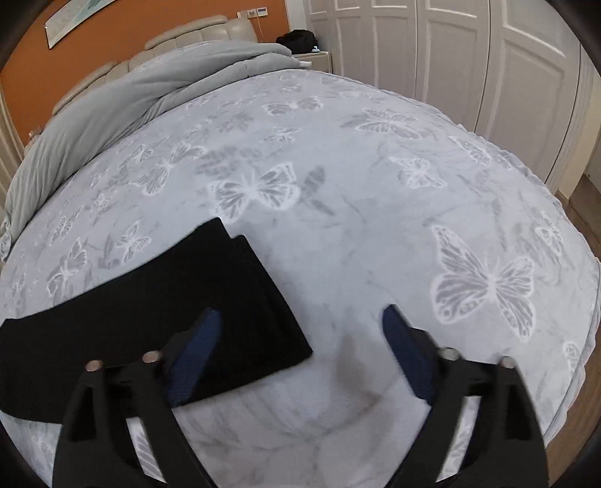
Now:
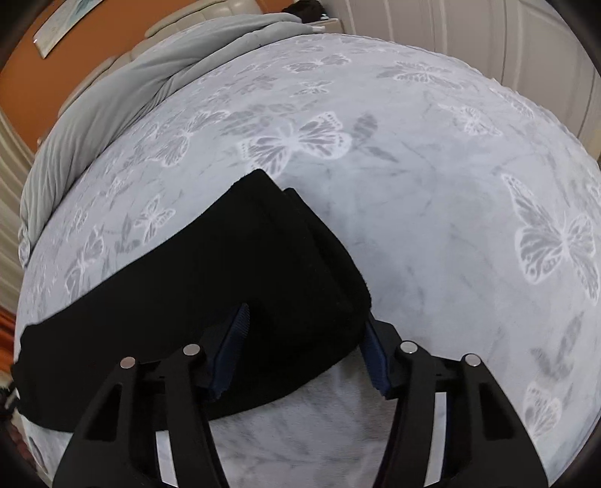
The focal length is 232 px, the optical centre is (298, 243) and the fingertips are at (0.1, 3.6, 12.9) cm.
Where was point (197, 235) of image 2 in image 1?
[166, 265]
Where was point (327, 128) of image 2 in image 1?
[283, 180]
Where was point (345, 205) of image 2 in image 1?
[282, 251]
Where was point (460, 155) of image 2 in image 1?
[395, 208]
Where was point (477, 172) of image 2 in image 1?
[408, 224]
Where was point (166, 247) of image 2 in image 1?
[141, 271]
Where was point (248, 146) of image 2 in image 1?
[216, 188]
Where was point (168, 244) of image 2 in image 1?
[143, 268]
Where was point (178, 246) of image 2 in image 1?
[151, 270]
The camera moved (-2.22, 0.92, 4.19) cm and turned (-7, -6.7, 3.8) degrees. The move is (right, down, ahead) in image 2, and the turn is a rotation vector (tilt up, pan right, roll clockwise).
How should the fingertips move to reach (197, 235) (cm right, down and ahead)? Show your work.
In image 1: (166, 265)
Lens distortion: too large to triangulate
Depth ≈ 15.0 cm
Right of the camera ≈ -7.1 cm
Down from the camera ≈ -0.6 cm
From the fingertips = (right, down, depth) - fingertips = (-7.1, -0.6, 15.0) - (0.1, 3.6, 12.9) = (-7.2, -4.2, 2.1) cm
Would the fingertips close on that exact spot? no
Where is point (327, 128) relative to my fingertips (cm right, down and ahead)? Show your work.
In image 1: (283, 180)
Lens distortion: too large to triangulate
Depth ≈ 20.5 cm
Right of the camera ≈ 2.8 cm
Down from the camera ≈ -11.2 cm
From the fingertips = (right, down, depth) - fingertips = (2.8, -11.2, 20.5) - (0.1, 3.6, 12.9) = (2.7, -14.8, 7.6) cm
Would the fingertips close on that exact spot? no
